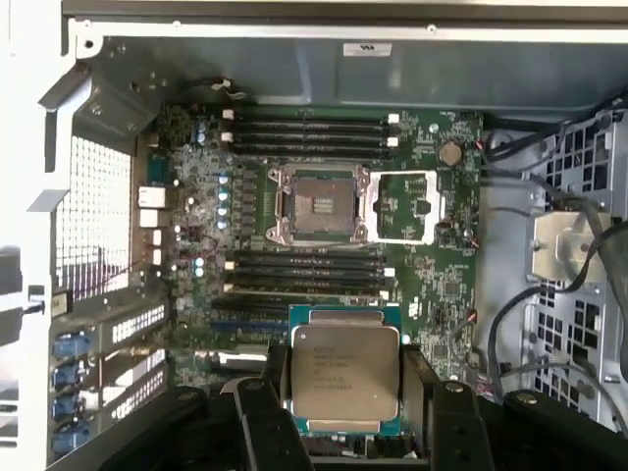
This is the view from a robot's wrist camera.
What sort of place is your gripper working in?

Inside an open computer case

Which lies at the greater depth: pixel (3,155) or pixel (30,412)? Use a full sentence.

Of pixel (3,155) and pixel (30,412), the more distant from the viewpoint is pixel (3,155).

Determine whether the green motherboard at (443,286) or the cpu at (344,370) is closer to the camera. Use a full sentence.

From the camera's viewpoint, the closer of the green motherboard at (443,286) and the cpu at (344,370) is the cpu.

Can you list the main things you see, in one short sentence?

I see a processor between my gripper's black fingers, a green circuit board with an open socket and memory slots, black cables and a metal case.

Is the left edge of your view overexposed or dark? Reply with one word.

Overexposed

